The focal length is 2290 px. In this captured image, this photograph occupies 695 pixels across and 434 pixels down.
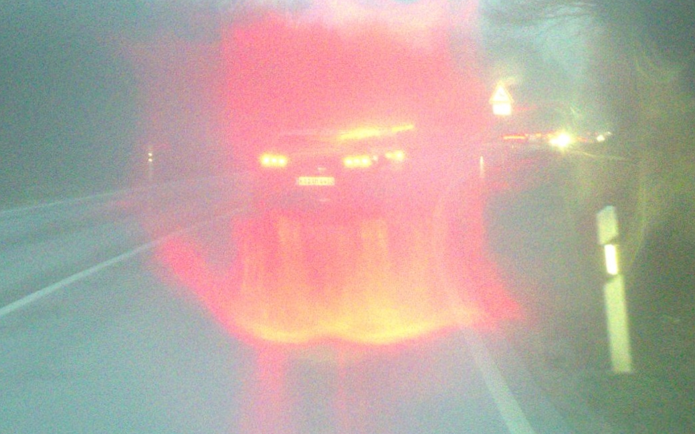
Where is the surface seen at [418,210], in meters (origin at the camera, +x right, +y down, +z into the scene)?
(0.92, -0.09, 29.85)

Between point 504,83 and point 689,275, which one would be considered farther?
point 504,83

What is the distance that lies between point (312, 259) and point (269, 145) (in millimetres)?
1578

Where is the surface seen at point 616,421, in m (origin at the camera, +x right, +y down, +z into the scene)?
(1.49, 1.13, 12.79)

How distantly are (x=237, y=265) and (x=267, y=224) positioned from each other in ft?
2.21

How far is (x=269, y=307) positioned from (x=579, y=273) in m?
15.4

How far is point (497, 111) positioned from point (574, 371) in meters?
63.8

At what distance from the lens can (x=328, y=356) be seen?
29.8m

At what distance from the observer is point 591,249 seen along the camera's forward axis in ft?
48.0

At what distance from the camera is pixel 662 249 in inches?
574

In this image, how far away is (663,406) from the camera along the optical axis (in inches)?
530

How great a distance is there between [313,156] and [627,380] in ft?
50.9

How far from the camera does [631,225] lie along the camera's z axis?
48.0ft

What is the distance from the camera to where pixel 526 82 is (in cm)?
7814

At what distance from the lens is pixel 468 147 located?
78.3m

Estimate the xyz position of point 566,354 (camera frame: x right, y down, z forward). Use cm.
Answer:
(158, 99, 1666)

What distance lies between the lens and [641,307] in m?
14.6

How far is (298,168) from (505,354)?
14.3 m

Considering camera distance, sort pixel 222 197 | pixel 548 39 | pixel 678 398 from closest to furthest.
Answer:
pixel 678 398, pixel 222 197, pixel 548 39

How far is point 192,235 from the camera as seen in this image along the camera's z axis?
30.0 meters

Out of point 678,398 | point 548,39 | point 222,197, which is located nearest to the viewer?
point 678,398

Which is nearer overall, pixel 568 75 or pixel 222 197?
pixel 222 197

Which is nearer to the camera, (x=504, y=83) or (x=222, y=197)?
(x=222, y=197)
